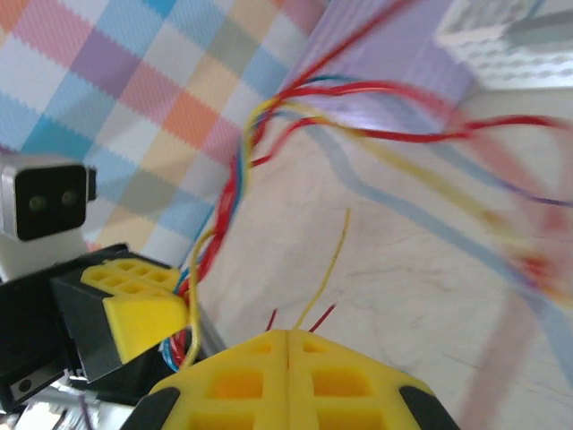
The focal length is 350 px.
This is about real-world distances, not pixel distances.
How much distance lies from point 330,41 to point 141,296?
0.482 metres

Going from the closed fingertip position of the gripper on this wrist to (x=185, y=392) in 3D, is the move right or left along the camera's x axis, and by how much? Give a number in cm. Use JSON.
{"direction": "left", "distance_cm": 1.9}

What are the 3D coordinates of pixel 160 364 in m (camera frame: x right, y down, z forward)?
(-0.154, 0.187, 0.442)

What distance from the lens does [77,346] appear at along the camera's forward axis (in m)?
0.187

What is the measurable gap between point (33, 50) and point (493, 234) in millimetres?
704

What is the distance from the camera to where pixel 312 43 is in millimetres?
514

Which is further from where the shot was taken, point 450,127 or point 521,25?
point 450,127

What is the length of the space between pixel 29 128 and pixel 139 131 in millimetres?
175

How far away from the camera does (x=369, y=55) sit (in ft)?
1.713

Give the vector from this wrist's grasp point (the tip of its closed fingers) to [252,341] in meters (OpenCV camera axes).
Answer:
(-0.008, -0.005, -0.010)

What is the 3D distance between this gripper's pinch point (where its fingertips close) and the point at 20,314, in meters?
0.163

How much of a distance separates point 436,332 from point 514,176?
5.46 inches

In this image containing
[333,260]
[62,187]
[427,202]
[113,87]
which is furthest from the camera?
[113,87]

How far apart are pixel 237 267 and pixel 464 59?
397 mm

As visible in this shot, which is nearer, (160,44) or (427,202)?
(427,202)

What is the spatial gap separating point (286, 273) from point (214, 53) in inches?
19.58

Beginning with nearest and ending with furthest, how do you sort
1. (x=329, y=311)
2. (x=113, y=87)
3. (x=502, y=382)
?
(x=502, y=382) → (x=329, y=311) → (x=113, y=87)

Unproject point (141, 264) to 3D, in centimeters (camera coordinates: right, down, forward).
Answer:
(-8.4, 2.9, 20.9)

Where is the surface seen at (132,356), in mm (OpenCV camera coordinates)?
(-74, 69, 173)

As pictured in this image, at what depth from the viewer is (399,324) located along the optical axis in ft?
0.972

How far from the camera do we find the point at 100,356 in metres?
0.181

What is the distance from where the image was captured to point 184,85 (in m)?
0.692

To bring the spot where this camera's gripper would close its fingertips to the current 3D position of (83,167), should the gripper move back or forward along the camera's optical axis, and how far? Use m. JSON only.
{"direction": "forward", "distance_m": 0.112}

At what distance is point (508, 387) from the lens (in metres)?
0.220

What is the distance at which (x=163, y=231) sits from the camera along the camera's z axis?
2.413 feet

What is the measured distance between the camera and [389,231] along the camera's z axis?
35.0 centimetres

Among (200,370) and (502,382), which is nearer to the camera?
(200,370)
